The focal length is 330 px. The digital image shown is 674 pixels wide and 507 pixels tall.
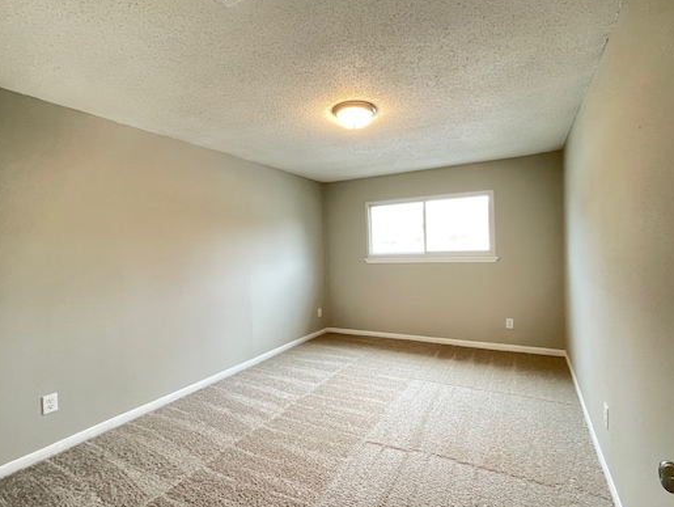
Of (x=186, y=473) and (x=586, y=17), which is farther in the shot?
(x=186, y=473)

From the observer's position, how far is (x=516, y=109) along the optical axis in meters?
2.39

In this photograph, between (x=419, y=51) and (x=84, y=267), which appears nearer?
(x=419, y=51)

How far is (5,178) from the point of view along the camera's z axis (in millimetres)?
2009

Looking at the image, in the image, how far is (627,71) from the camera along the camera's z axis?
4.15ft

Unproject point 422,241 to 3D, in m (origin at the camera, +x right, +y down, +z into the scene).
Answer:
(1.14, -0.16, 4.32)

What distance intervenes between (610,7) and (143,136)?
306 cm

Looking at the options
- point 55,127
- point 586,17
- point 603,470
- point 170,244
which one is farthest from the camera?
point 170,244

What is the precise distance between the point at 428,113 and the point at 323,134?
2.97 ft

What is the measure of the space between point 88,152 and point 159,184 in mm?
523

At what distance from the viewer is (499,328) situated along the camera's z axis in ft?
12.5

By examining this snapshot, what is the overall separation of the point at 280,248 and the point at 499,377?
2765mm

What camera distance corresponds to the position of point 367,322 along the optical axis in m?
4.67

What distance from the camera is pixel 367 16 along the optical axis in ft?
4.65

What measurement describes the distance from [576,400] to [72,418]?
12.1ft

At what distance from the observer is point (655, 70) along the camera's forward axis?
100cm

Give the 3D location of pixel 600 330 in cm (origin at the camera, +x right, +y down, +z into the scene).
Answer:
(148, 43, 179)

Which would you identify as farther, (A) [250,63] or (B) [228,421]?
(B) [228,421]

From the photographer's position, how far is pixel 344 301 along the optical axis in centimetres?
483

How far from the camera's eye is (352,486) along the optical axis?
5.62 ft

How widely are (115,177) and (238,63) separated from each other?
144 centimetres

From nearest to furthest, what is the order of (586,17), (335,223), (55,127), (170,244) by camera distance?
(586,17)
(55,127)
(170,244)
(335,223)

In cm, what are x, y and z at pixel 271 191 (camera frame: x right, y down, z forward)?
(-78, -74, 397)
